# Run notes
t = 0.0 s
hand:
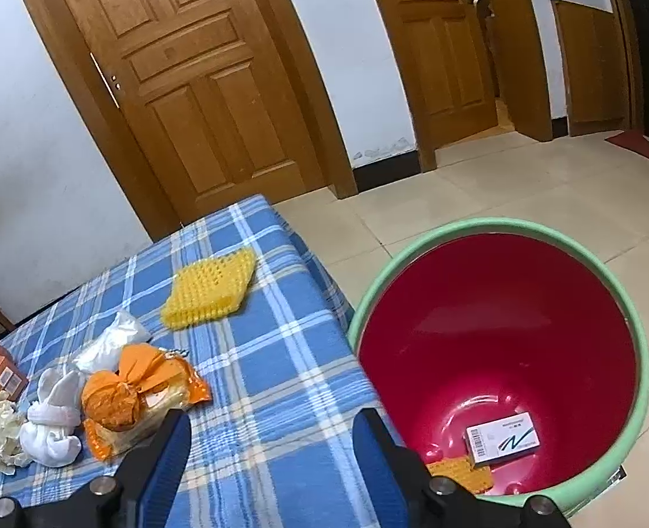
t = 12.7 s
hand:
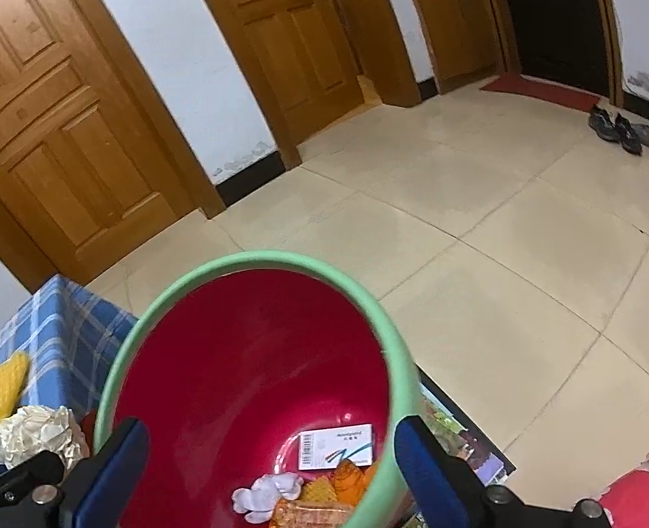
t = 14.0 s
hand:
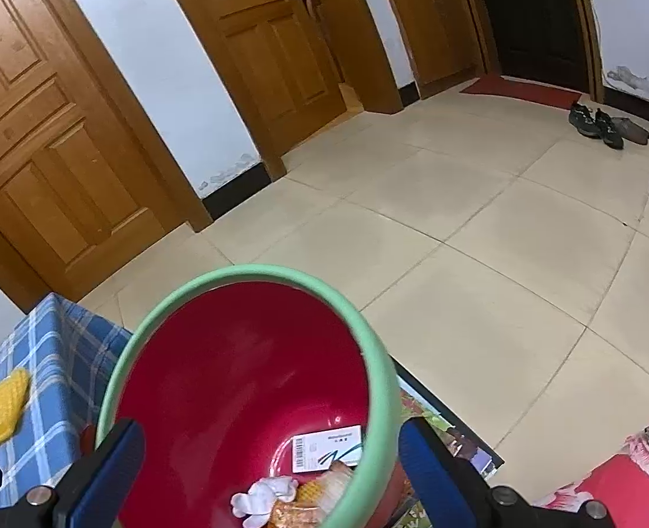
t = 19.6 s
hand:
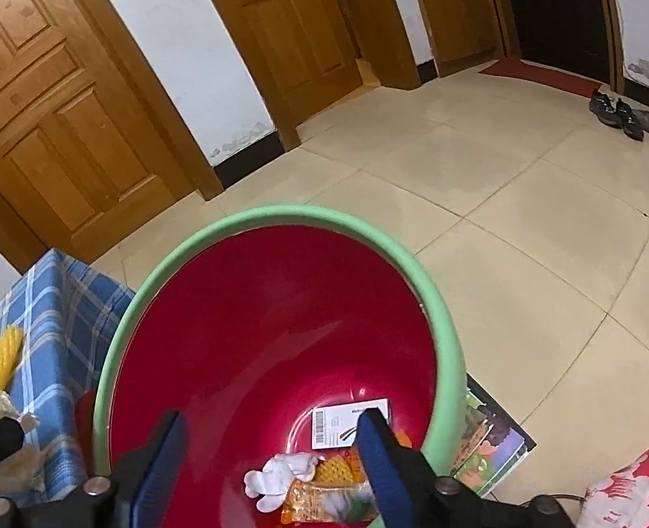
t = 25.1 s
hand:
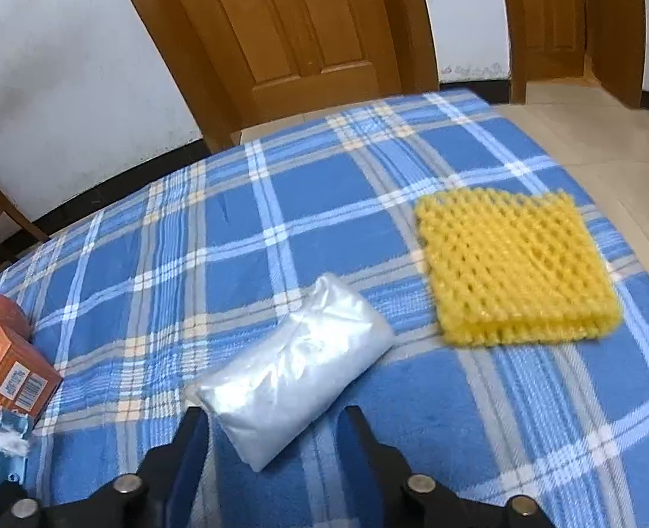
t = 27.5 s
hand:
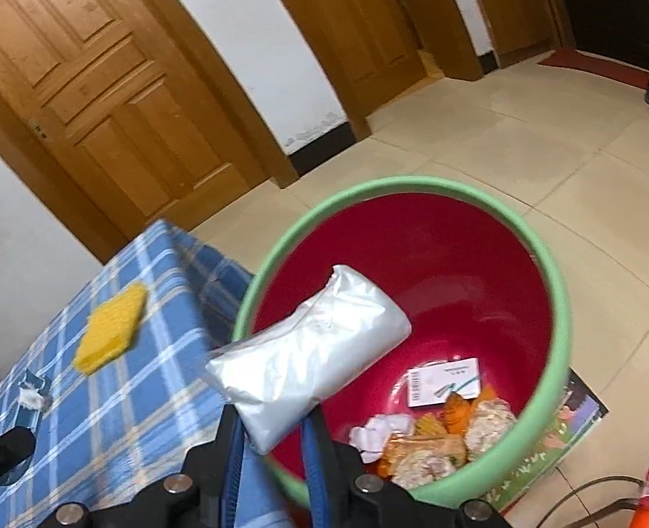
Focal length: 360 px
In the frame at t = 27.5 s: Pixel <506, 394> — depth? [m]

0.34

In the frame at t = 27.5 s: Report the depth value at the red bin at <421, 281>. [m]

0.35

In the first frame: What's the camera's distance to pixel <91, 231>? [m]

1.43

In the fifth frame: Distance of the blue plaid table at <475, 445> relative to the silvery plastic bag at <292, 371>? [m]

0.07

